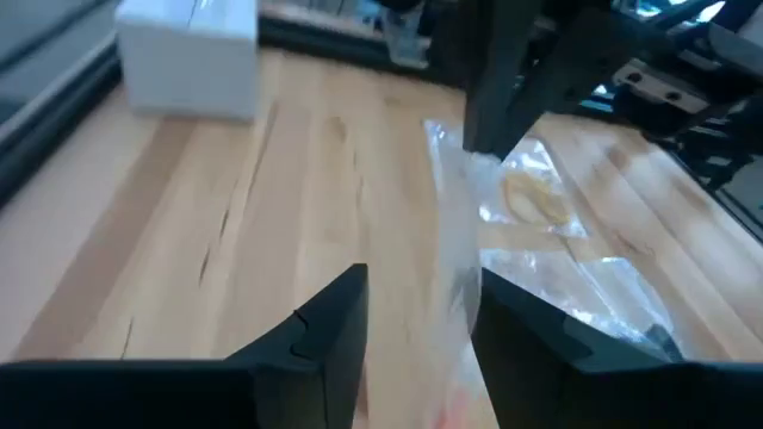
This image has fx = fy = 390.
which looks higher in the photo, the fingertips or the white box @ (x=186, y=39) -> The white box @ (x=186, y=39).
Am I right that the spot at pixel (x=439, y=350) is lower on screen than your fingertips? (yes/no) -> Yes.
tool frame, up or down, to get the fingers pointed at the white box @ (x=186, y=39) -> up
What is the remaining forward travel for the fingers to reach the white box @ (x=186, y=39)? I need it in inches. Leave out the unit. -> 9.4
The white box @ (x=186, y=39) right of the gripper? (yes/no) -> No.
